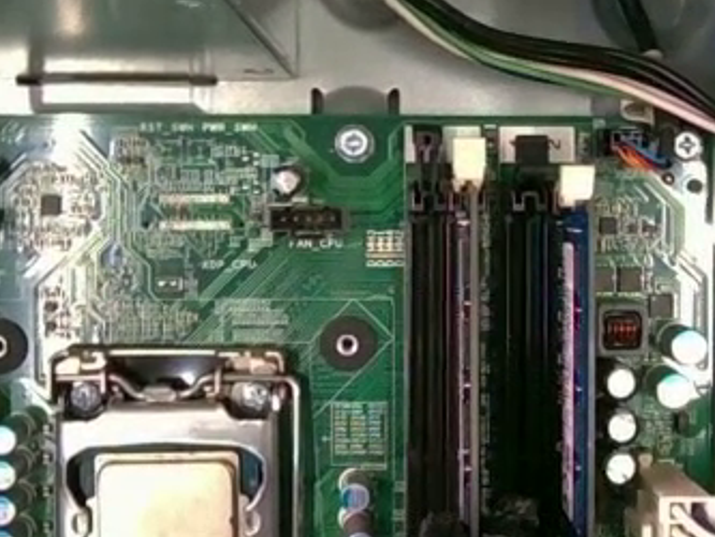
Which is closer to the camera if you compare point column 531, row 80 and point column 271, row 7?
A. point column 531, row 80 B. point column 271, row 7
B.
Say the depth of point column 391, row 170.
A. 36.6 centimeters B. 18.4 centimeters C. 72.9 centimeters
B.
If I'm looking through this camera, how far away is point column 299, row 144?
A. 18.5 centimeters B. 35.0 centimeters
A.
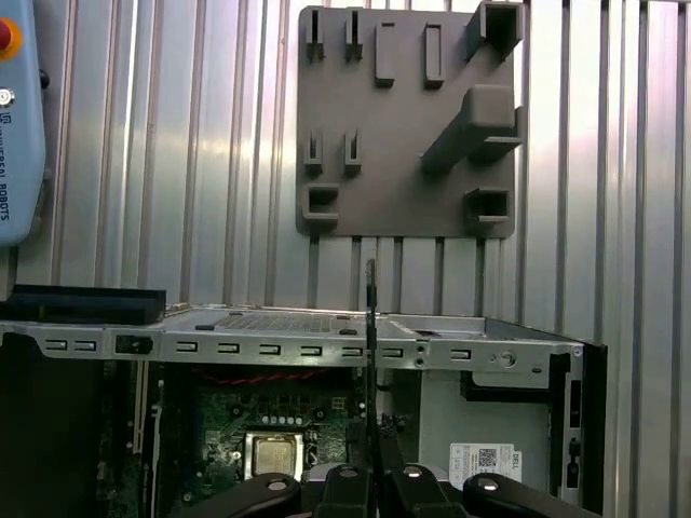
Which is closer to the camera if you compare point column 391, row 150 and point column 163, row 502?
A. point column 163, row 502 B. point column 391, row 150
A.
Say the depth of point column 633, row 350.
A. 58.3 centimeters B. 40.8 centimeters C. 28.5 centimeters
B.
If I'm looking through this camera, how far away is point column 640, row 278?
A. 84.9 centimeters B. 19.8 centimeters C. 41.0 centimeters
C.
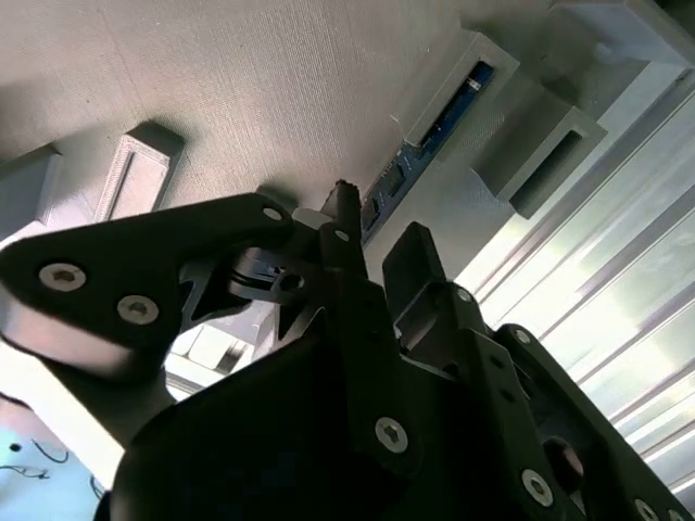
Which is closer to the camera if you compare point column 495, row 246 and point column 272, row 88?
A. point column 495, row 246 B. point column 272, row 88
B.
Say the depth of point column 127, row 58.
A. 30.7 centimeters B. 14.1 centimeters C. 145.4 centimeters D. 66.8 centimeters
B.
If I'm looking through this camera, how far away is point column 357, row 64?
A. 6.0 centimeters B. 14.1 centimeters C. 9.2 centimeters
B.
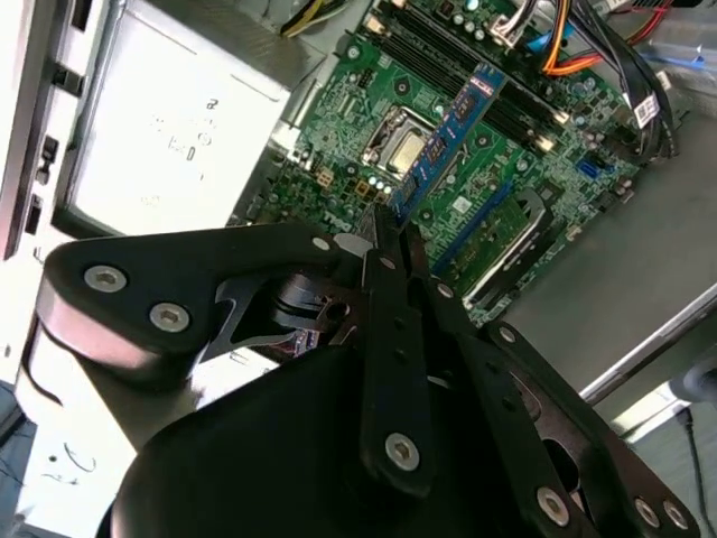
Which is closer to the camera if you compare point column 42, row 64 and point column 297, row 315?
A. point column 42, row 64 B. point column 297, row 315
B.
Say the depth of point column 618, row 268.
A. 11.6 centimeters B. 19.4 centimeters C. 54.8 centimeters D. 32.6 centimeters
D.
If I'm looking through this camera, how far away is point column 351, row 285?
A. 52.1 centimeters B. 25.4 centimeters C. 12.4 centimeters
C.
